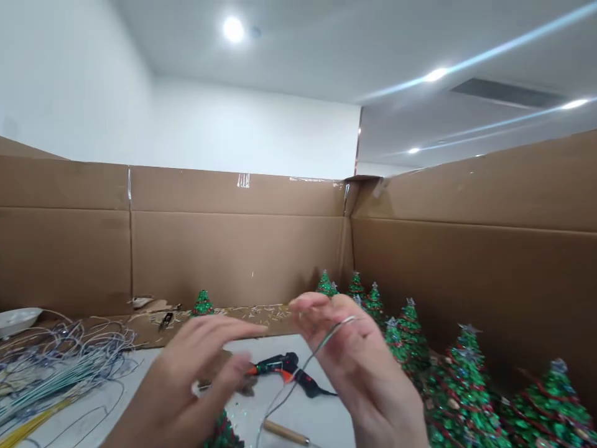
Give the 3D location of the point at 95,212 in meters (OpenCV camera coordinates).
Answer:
(-0.599, -0.046, 0.498)

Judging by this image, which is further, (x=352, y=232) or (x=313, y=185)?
(x=352, y=232)

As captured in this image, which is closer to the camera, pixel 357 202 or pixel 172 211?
pixel 172 211

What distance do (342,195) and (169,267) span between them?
0.700 meters

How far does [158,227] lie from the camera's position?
563 millimetres

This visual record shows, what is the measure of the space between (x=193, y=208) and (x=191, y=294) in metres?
0.390

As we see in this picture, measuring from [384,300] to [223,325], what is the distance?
88.4cm

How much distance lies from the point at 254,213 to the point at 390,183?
0.443 meters

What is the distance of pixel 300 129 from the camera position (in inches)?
65.30

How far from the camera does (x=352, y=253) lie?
837mm

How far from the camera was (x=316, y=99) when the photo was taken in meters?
1.623

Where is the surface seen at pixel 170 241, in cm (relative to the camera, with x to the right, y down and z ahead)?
(-41.5, 7.6, 58.6)

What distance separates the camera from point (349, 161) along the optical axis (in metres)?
2.257

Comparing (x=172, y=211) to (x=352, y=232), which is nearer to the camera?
(x=172, y=211)

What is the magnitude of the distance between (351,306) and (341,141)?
2180mm

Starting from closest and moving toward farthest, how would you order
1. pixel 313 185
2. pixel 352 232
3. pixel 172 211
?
pixel 172 211 < pixel 313 185 < pixel 352 232

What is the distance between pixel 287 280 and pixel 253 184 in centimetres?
48.3

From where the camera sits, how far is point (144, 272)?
0.572 m

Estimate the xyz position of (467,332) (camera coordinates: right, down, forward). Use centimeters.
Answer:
(31.2, 27.0, 42.6)

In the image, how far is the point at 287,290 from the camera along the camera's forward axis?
76.0cm

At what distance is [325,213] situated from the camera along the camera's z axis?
0.762m

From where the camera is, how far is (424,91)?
206.0 centimetres

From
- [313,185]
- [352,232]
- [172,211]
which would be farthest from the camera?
[352,232]
